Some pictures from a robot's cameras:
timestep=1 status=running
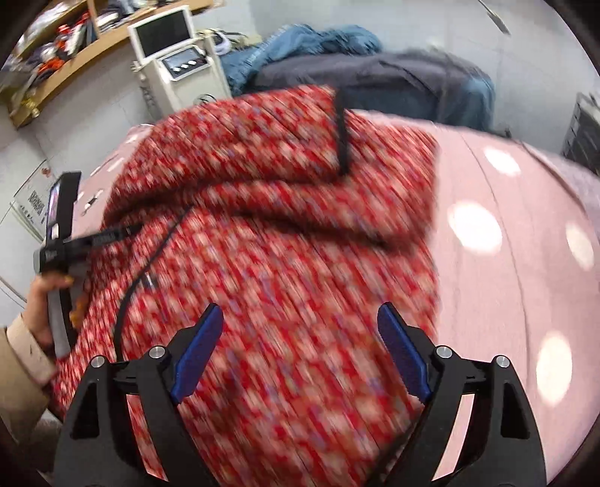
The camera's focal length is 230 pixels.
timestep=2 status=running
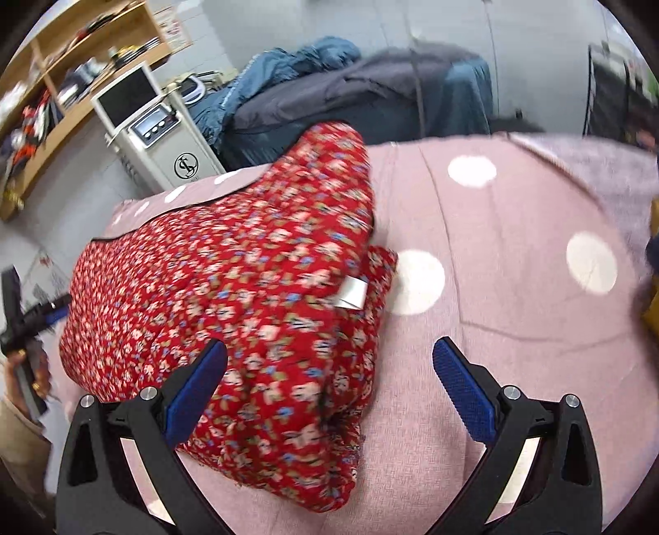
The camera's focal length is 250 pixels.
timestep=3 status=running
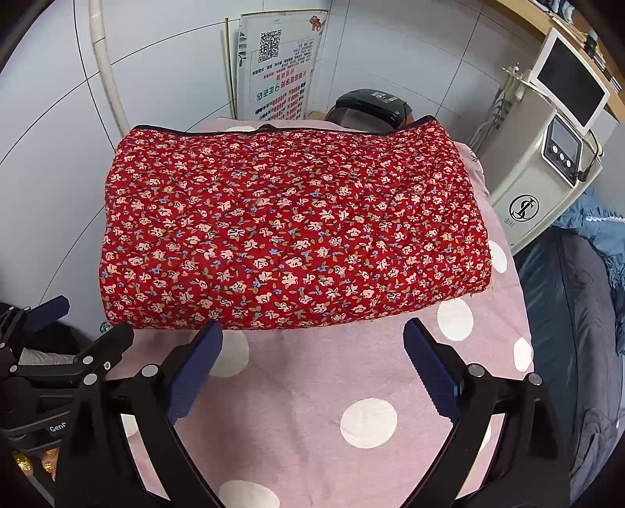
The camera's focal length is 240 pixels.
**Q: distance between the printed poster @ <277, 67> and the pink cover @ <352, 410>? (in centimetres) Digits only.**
105.8

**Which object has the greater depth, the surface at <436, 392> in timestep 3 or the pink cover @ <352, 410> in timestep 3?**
pink cover @ <352, 410> in timestep 3

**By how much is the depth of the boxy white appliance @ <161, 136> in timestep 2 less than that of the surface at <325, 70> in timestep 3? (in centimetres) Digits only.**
15.2

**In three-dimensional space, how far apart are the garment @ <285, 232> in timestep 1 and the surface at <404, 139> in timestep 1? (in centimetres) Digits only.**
14.6

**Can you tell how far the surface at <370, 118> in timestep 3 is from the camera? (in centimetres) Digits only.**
90.4

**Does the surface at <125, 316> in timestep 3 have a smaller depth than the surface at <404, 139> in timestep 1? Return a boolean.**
false

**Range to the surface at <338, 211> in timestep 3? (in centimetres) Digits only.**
28.2

